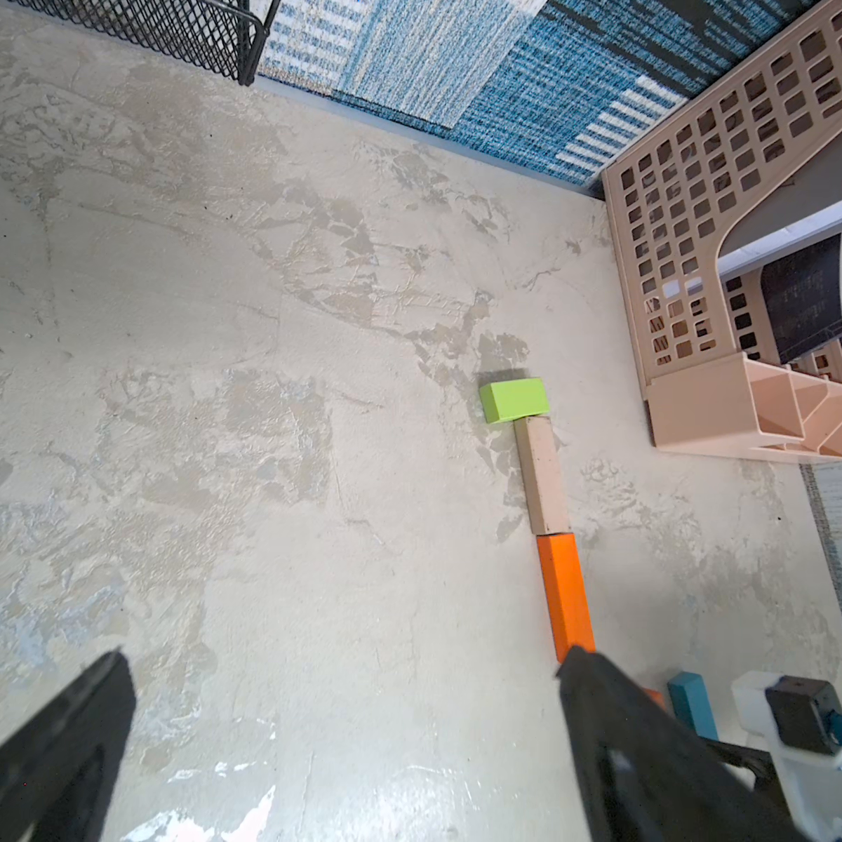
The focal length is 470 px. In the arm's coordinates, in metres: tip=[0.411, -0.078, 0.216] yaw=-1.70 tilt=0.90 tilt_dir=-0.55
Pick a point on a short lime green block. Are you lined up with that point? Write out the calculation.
Short lime green block: at (513, 398)
Where the gripper would land if it went straight down: (204, 619)
Error right in the image ~ 0.225 m
Error up in the image ~ 0.150 m
Image right, in the arm's axes = (cos(yaw), sin(yaw)) = (cos(-1.70), sin(-1.70)) = (-0.129, -0.992)
Image up, in the arm's axes = (-sin(yaw), cos(yaw)) = (0.992, -0.129)
Move = error right * image right + error up * image up = 0.225 * (-0.129, -0.992) + 0.150 * (0.992, -0.129) = (0.120, -0.243) m
Goal = tip + move = (0.411, -0.078) + (0.120, -0.243) = (0.531, -0.321) m
Length of the move = sqrt(0.120**2 + (-0.243)**2) = 0.271 m
Lined up (within 0.02 m)? 0.271 >= 0.02, so no
